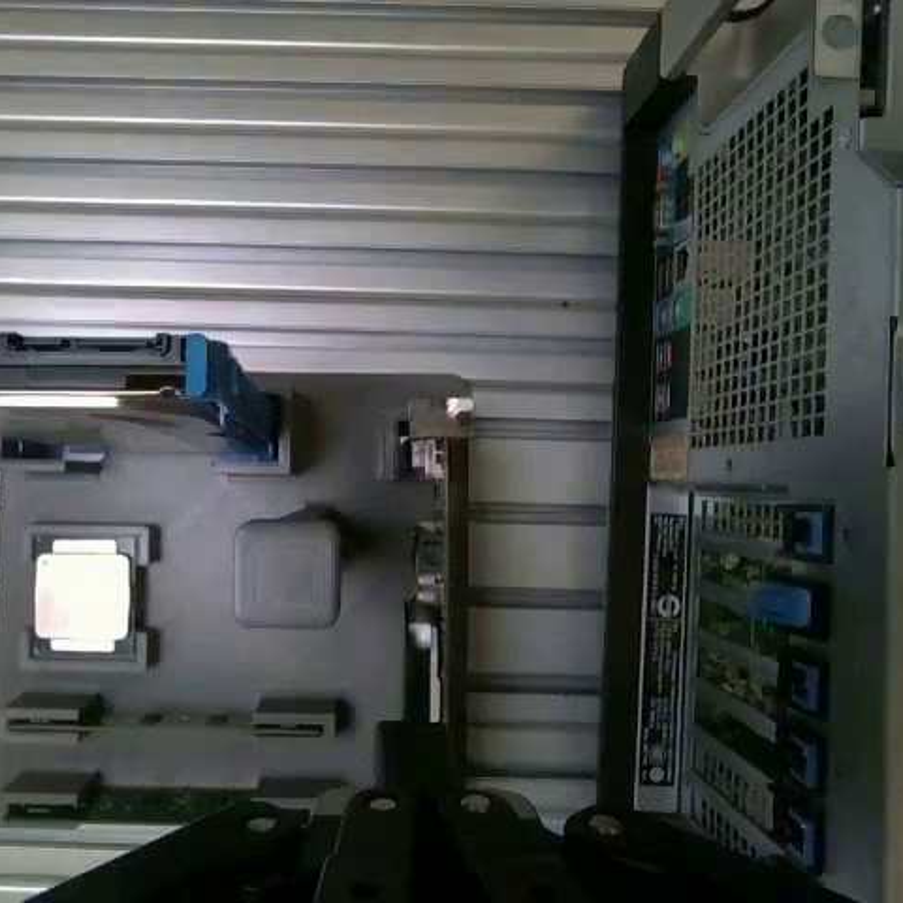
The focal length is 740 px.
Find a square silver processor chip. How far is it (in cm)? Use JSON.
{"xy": [81, 587], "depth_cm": 32.4}
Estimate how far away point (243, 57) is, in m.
0.35
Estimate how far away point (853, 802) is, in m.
0.18
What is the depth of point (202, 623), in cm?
33.7
